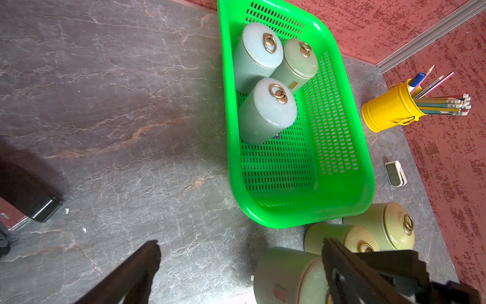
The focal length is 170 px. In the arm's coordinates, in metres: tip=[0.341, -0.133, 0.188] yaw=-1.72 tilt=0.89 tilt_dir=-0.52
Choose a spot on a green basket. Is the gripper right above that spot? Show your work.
Green basket: at (302, 178)
Going straight down, the gripper lands at: (191, 228)
Gap right in the picture ≈ 0.216 m
Gap up in the picture ≈ 0.082 m
Picture right, in the arm's axes = (cos(yaw), sin(yaw)) = (cos(-1.72), sin(-1.72)) = (-0.149, -0.989)
Picture up, in the arm's axes = (-sin(yaw), cos(yaw)) = (0.989, -0.149)
Move = gap right × picture right + gap up × picture up = 0.216 × (-0.149, -0.989) + 0.082 × (0.989, -0.149) = (0.049, -0.226) m
New position = tip + move = (0.341, -0.133) + (0.049, -0.226) = (0.390, -0.359) m
Length of the move = √(0.049² + (-0.226)²) = 0.231 m
Lined up (within 0.02 m)? 0.231 ≥ 0.02, so no
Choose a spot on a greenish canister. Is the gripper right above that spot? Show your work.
Greenish canister: at (296, 70)
Going straight down, the gripper lands at: (191, 228)
Gap right in the picture ≈ 0.146 m
Gap up in the picture ≈ 0.245 m
Picture right, in the arm's axes = (cos(yaw), sin(yaw)) = (cos(-1.72), sin(-1.72)) = (-0.149, -0.989)
Picture up, in the arm's axes = (-sin(yaw), cos(yaw)) = (0.989, -0.149)
Move = gap right × picture right + gap up × picture up = 0.146 × (-0.149, -0.989) + 0.245 × (0.989, -0.149) = (0.221, -0.181) m
New position = tip + move = (0.341, -0.133) + (0.221, -0.181) = (0.562, -0.314) m
Length of the move = √(0.221² + (-0.181)²) = 0.286 m
Lined up (within 0.02 m)? 0.286 ≥ 0.02, so no
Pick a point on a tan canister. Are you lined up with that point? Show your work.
Tan canister: at (385, 220)
Going straight down, the gripper lands at: (191, 228)
Gap right in the picture ≈ 0.319 m
Gap up in the picture ≈ 0.008 m
Picture right, in the arm's axes = (cos(yaw), sin(yaw)) = (cos(-1.72), sin(-1.72)) = (-0.149, -0.989)
Picture up, in the arm's axes = (-sin(yaw), cos(yaw)) = (0.989, -0.149)
Move = gap right × picture right + gap up × picture up = 0.319 × (-0.149, -0.989) + 0.008 × (0.989, -0.149) = (-0.040, -0.317) m
New position = tip + move = (0.341, -0.133) + (-0.040, -0.317) = (0.301, -0.450) m
Length of the move = √((-0.040)² + (-0.317)²) = 0.320 m
Lined up (within 0.02 m)? 0.320 ≥ 0.02, so no
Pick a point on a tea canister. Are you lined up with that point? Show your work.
Tea canister: at (259, 50)
Going straight down, the gripper lands at: (191, 228)
Gap right in the picture ≈ 0.066 m
Gap up in the picture ≈ 0.247 m
Picture right, in the arm's axes = (cos(yaw), sin(yaw)) = (cos(-1.72), sin(-1.72)) = (-0.149, -0.989)
Picture up, in the arm's axes = (-sin(yaw), cos(yaw)) = (0.989, -0.149)
Move = gap right × picture right + gap up × picture up = 0.066 × (-0.149, -0.989) + 0.247 × (0.989, -0.149) = (0.234, -0.102) m
New position = tip + move = (0.341, -0.133) + (0.234, -0.102) = (0.575, -0.235) m
Length of the move = √(0.234² + (-0.102)²) = 0.255 m
Lined up (within 0.02 m)? 0.255 ≥ 0.02, so no
